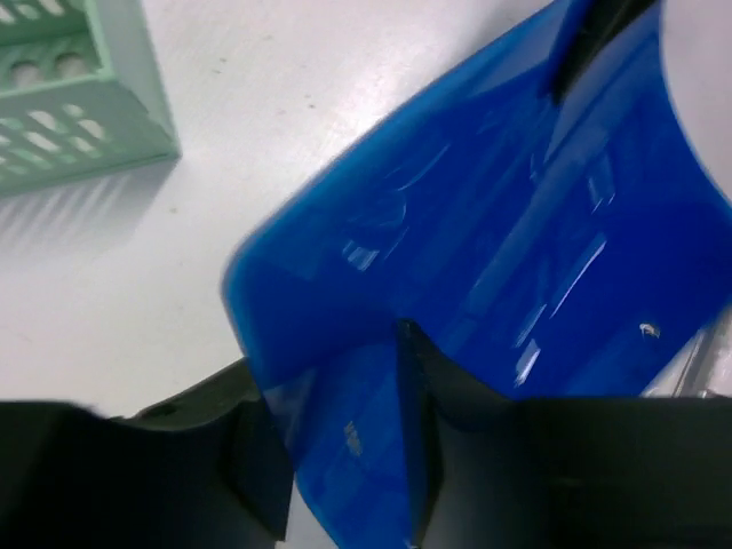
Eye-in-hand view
Where in the image can you see the bent blue sheet?
(x=515, y=229)
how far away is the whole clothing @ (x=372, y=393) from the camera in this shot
I can't see the whole clothing here.
Can you tell if the point at (x=128, y=87) is closer to the camera than the point at (x=31, y=66)?
yes
